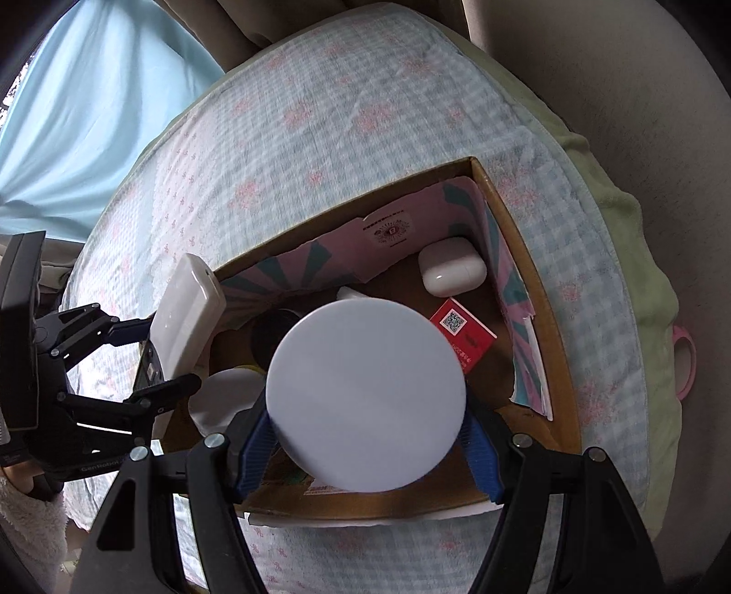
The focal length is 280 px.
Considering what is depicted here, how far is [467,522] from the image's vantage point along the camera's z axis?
0.183 meters

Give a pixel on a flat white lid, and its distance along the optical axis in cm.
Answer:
(366, 393), 8.7 cm

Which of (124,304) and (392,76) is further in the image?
(124,304)

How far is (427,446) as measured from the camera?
0.275 ft

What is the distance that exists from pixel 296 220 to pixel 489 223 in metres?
0.200

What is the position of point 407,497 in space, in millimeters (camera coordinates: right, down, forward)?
(23, 102, 129)

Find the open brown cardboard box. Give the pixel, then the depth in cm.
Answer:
(526,256), 10.9 cm

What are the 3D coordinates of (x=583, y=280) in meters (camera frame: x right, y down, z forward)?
(0.177, -0.026, 0.176)

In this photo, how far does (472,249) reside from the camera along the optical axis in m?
0.179

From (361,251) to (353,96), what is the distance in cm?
23.9

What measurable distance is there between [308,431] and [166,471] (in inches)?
2.06

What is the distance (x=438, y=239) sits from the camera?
0.202 metres

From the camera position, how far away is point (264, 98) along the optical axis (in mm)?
320

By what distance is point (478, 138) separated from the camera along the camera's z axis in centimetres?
21.5

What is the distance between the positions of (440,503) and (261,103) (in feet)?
1.662

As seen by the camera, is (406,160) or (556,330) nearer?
(556,330)

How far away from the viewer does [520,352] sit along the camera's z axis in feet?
0.517

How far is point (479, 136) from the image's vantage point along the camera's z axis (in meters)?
0.215

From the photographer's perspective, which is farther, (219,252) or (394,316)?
(219,252)
